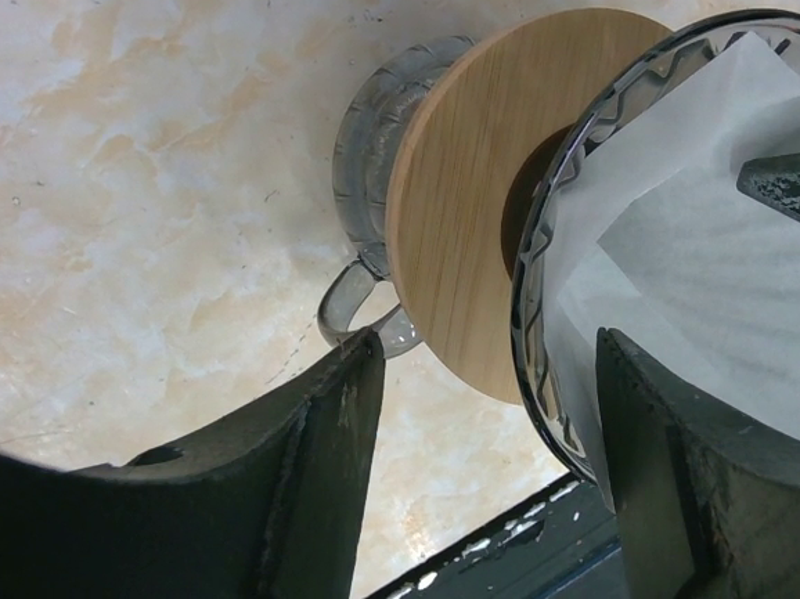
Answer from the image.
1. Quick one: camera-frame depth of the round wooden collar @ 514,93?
Depth: 6.1 inches.
